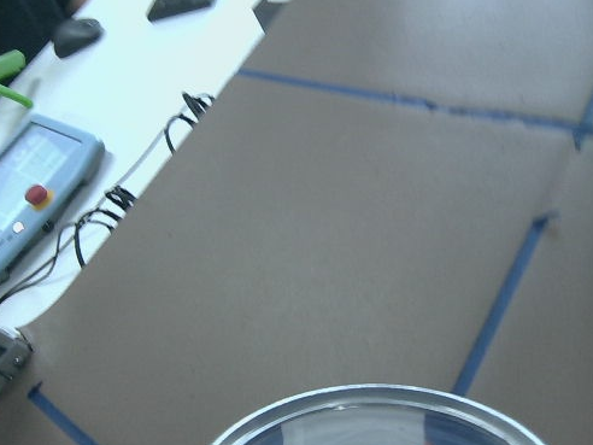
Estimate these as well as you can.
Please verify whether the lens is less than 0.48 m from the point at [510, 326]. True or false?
true
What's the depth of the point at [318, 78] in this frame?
about 621 mm
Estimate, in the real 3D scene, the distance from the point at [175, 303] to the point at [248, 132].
about 208 mm
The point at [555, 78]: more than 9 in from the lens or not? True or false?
true
